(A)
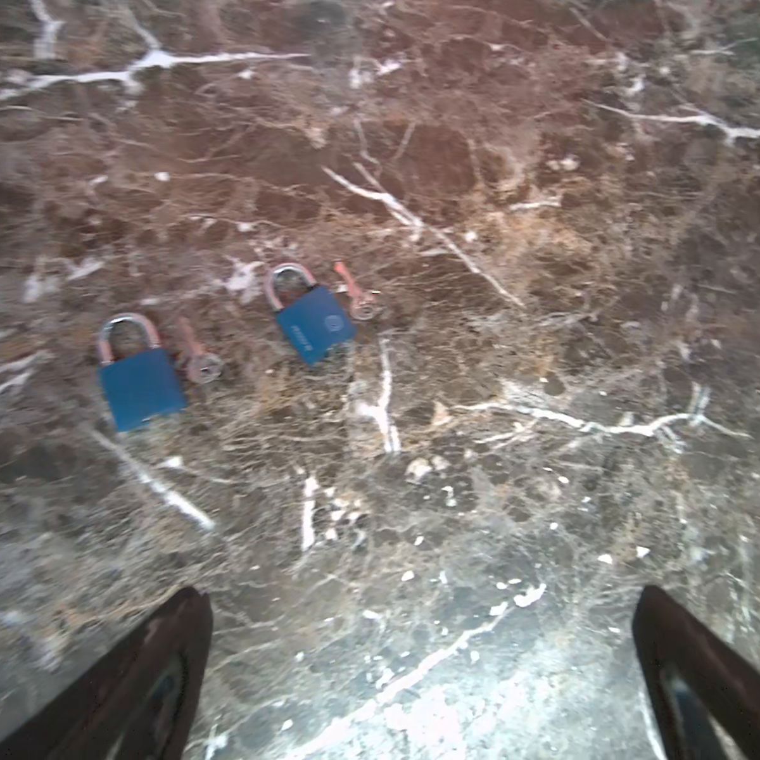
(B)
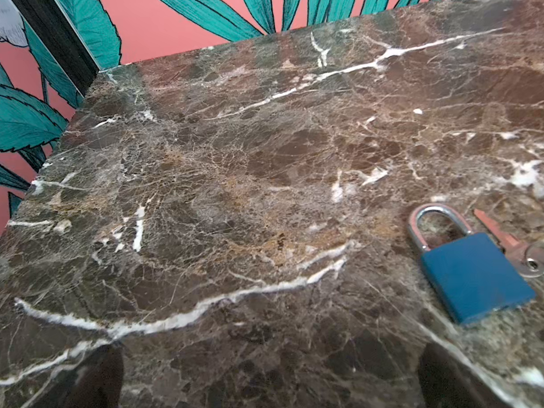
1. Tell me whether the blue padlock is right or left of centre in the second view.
right
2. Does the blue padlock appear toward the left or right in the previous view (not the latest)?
left
